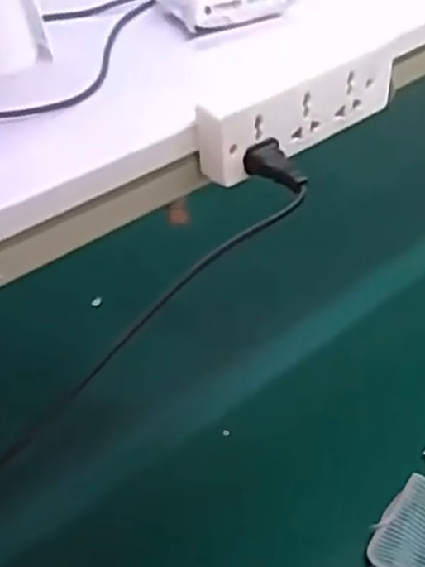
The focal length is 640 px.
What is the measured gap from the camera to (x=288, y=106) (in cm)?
46.6

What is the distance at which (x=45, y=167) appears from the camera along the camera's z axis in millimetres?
537

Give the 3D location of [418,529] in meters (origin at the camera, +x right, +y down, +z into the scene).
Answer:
(0.243, 0.287, 0.691)

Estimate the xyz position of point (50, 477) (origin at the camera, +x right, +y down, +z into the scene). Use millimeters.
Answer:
(-201, 243, 778)

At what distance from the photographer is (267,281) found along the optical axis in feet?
3.12

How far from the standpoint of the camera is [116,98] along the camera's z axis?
0.57 metres

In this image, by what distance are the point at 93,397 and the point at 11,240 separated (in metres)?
0.45

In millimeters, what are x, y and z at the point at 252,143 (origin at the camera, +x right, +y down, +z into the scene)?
(29, -89, 459)

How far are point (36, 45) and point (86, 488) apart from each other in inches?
20.11

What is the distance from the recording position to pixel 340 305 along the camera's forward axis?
1028 millimetres

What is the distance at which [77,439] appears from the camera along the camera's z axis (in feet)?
2.63

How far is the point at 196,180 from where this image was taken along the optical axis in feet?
1.57

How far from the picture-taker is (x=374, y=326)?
103.4 centimetres

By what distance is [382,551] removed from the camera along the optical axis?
67.8 centimetres
